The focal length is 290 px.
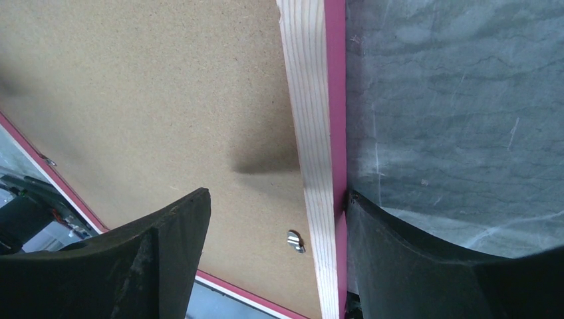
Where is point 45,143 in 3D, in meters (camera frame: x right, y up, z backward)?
(-0.232, 0.014, -0.273)

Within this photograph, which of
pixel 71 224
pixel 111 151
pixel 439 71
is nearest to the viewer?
pixel 439 71

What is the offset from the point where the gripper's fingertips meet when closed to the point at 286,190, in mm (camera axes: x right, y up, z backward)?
(6, 2, -4)

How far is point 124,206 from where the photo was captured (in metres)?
0.285

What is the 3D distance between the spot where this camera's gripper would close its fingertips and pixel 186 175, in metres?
0.074

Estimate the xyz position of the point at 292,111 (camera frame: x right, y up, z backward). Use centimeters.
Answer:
(0.2, 1.7, -10.8)

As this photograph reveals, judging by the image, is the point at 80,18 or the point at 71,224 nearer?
the point at 80,18

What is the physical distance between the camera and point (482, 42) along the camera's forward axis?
0.276 feet

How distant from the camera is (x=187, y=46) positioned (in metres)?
0.121

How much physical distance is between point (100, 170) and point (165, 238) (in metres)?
0.202

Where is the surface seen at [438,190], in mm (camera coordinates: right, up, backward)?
(66, -14, -125)

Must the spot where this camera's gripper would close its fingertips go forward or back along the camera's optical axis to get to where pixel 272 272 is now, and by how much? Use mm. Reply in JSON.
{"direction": "forward", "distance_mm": 80}

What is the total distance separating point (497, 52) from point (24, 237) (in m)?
0.593

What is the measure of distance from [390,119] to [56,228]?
686mm

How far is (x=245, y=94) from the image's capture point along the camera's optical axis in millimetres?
124

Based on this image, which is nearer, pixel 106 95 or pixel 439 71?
pixel 439 71

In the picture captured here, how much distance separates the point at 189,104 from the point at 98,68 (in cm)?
6.2

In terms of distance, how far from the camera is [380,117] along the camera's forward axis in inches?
4.51

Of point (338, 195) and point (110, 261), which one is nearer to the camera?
point (110, 261)

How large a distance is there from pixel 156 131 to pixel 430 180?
150 millimetres

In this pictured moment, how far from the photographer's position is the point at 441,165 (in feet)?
0.382

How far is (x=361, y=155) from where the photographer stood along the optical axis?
131 millimetres

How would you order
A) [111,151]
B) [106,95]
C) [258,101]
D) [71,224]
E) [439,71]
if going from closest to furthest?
[439,71], [258,101], [106,95], [111,151], [71,224]

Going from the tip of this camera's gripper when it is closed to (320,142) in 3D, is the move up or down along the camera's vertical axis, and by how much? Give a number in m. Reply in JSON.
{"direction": "up", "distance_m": 0.025}

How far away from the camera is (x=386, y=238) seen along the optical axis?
3.31 inches

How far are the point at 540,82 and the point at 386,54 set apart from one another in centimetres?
4.5

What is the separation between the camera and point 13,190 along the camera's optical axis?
0.480 metres
